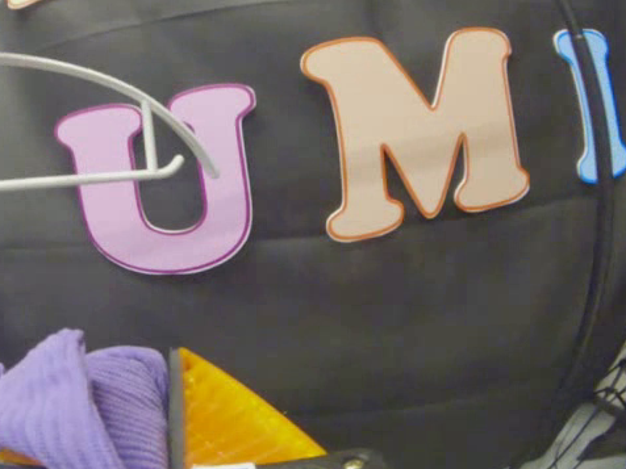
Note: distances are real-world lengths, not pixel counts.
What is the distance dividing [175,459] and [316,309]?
0.543 metres

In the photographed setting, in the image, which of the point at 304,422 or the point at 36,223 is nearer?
the point at 36,223

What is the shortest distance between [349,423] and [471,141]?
0.527m

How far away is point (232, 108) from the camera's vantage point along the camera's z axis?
0.555 meters

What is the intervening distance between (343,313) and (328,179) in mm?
221

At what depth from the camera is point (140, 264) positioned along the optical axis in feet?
1.873

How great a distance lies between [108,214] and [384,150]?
1.350 ft

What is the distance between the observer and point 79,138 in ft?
1.761

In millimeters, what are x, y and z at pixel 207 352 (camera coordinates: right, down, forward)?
(-146, 205, 603)

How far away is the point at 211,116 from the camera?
554 millimetres

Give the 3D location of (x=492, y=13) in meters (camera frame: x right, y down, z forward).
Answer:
(0.345, -0.381, 0.583)

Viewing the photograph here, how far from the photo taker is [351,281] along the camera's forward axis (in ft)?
2.025

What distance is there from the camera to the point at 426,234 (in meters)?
0.621

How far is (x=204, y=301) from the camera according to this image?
0.592 metres

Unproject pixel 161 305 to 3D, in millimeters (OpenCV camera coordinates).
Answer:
(-215, 123, 584)

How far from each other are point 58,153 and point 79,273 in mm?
215

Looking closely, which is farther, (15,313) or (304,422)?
(304,422)

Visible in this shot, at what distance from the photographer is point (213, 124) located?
0.556 m

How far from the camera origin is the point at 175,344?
0.594 metres

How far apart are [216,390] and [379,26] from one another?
2.002ft
